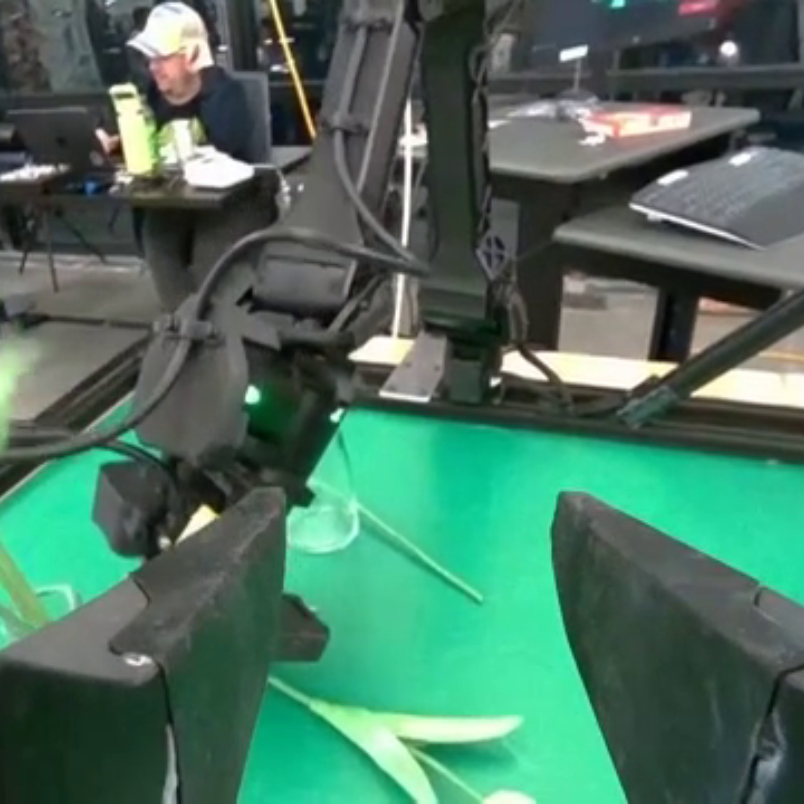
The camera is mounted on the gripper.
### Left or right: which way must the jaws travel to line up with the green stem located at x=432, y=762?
right

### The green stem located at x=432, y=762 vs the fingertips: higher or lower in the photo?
lower

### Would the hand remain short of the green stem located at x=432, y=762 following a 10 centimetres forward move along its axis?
yes

